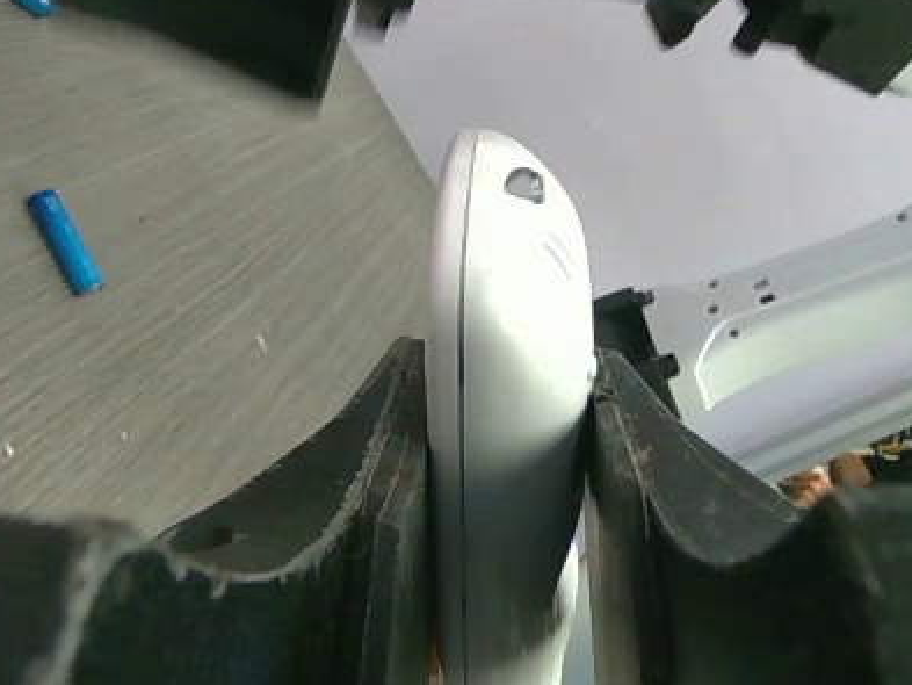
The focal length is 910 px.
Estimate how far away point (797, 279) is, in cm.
49.0
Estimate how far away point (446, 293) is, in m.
0.100
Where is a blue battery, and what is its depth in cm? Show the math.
Position in the image: (52, 221)
Edge pixels: (39, 194), (92, 292)
Apparent size = sqrt((92 - 39)**2 + (292 - 194)**2) = 111 px
True size ~ 4.3 cm
Depth = focal length * true size / apparent size = 910 * 4.3 / 111 = 35.3 cm
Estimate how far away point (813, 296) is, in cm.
48.1
